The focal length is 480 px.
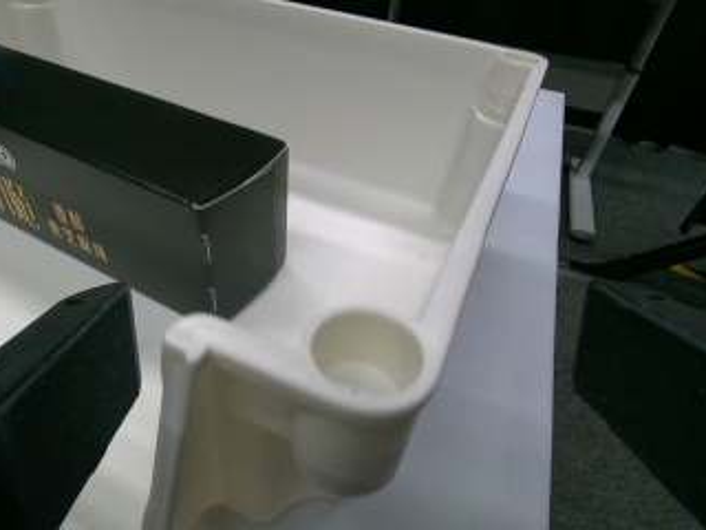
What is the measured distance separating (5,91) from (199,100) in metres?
0.108

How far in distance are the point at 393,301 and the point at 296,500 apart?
3.53 inches

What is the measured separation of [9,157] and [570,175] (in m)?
1.856

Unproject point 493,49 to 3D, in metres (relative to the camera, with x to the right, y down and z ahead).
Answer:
(0.057, -0.089, 0.202)

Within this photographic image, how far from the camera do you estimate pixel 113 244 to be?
0.163 m

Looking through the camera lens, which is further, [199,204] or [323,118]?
[323,118]

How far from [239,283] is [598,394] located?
0.116 metres

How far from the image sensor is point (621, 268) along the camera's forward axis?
1.336m

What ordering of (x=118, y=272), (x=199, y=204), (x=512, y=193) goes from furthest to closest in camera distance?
(x=512, y=193)
(x=118, y=272)
(x=199, y=204)

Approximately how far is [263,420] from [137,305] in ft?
0.379

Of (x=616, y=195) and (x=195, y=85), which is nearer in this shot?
(x=195, y=85)

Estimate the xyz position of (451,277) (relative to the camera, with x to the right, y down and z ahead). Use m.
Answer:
(0.016, 0.002, 0.083)

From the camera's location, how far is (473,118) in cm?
21.4

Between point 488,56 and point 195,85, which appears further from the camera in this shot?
point 195,85

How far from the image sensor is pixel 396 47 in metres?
0.214

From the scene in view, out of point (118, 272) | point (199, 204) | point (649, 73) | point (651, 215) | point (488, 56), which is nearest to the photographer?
point (199, 204)

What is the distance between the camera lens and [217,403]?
0.077 metres

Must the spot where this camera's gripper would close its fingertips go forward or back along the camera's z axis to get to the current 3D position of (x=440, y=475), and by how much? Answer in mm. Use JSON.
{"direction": "forward", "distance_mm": 31}

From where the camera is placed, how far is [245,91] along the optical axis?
25.2cm

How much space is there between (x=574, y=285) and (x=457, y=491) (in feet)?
4.356

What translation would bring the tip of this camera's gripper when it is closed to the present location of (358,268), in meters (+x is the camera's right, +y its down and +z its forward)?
(0.002, -0.007, 0.094)

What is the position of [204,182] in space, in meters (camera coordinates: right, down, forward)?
(-0.045, -0.025, 0.141)

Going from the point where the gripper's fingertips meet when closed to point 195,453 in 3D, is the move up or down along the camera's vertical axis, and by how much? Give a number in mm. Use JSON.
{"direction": "down", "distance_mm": 25}

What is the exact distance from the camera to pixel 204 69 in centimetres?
25.4

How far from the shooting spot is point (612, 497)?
3.096 ft

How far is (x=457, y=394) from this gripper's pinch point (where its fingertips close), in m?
0.073

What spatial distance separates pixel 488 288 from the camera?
0.210 meters
